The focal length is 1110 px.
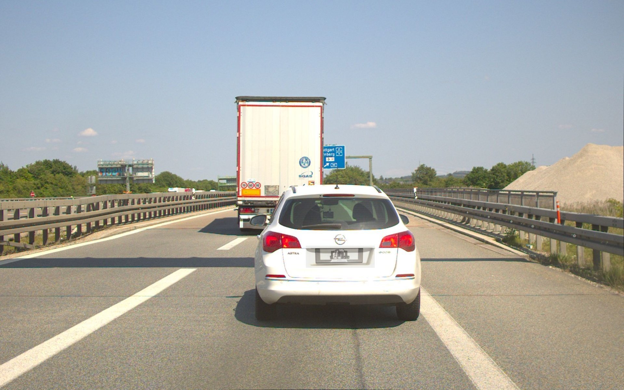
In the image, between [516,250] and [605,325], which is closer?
[605,325]

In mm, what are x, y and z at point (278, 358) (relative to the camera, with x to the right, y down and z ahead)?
(-273, 1417, 9492)

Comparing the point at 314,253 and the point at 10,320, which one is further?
the point at 10,320

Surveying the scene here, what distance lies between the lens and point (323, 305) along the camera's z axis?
10495mm

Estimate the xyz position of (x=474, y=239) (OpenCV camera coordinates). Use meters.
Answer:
(4.26, 1.23, 28.81)

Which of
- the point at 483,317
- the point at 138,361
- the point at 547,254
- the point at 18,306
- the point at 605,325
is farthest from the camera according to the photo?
the point at 547,254

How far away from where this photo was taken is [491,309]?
13001 mm

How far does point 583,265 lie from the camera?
64.9 feet

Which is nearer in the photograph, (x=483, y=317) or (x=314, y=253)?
(x=314, y=253)

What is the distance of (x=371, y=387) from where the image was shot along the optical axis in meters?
8.20

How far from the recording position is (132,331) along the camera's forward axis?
37.1ft

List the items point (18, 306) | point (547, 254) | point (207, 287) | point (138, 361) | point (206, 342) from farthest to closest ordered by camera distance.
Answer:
1. point (547, 254)
2. point (207, 287)
3. point (18, 306)
4. point (206, 342)
5. point (138, 361)

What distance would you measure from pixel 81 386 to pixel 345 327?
3.78 metres

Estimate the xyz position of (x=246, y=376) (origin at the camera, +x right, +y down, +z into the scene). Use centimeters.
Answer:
(-49, 143, 865)

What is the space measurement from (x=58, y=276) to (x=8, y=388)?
32.4 feet

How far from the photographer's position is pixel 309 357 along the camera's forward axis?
961 cm

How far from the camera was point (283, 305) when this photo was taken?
10670mm

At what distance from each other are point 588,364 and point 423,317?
7.62ft

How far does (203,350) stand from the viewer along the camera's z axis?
10003 mm

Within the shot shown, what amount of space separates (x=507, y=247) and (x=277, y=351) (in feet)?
52.5

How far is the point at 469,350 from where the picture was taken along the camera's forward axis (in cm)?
997

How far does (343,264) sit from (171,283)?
621 centimetres

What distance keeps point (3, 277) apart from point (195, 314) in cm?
608
